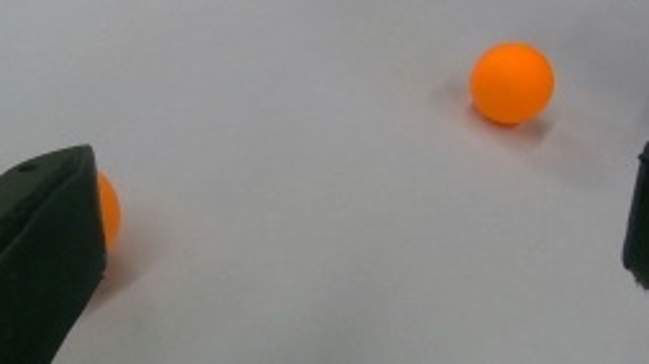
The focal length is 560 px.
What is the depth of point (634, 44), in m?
0.380
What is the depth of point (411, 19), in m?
0.373
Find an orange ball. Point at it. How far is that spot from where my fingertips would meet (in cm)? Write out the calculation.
Where the fingertips would meet: pixel (355, 168), depth: about 11.4 cm
Orange ball: pixel (514, 70), depth: about 26.4 cm
Ahead = object depth - fingertip depth = 26.4 - 11.4 = 15.0 cm
Right of the fingertips: about 8.8 cm
Down from the fingertips: about -3.6 cm
Distance = sqrt(ahead^2 + right^2 + down^2) = sqrt(15.0^2 + 8.8^2 + (-3.6)^2) = 17.8 cm
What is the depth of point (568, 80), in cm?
33.2
